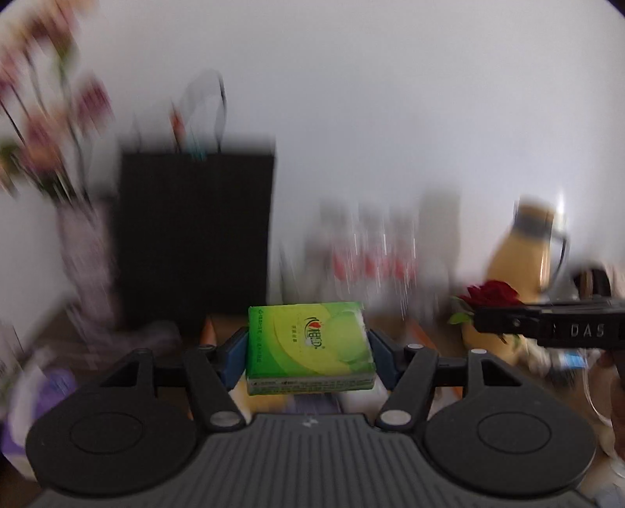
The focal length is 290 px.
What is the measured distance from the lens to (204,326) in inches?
17.70

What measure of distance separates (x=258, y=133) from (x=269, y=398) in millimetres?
406

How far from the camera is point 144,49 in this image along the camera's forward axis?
0.349 m

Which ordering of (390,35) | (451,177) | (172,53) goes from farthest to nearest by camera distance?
1. (451,177)
2. (390,35)
3. (172,53)

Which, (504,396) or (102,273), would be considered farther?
(102,273)

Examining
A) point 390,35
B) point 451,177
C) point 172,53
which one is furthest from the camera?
point 451,177

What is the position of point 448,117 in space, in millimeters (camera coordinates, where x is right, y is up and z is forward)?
(275, 290, 487)

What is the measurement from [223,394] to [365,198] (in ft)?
1.647

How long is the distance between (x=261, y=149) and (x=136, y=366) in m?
0.344

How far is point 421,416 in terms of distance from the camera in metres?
0.062

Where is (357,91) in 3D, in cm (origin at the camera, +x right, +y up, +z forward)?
(8.1, 30.0, 44.9)

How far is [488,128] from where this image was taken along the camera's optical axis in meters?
0.506

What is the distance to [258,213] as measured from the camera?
0.398 meters

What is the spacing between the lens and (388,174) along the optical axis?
0.519 metres

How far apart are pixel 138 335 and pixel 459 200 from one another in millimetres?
679

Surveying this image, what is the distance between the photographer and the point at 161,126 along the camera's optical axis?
0.411 m

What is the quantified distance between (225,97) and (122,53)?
23.6 centimetres

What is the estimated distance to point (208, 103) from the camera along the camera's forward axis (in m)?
0.415

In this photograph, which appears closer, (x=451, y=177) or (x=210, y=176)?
(x=210, y=176)

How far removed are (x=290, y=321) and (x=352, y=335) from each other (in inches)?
1.20

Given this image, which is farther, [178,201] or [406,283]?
[406,283]

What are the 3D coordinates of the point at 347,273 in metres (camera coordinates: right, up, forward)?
(0.065, -0.022, 0.521)

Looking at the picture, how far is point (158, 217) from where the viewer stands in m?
0.380
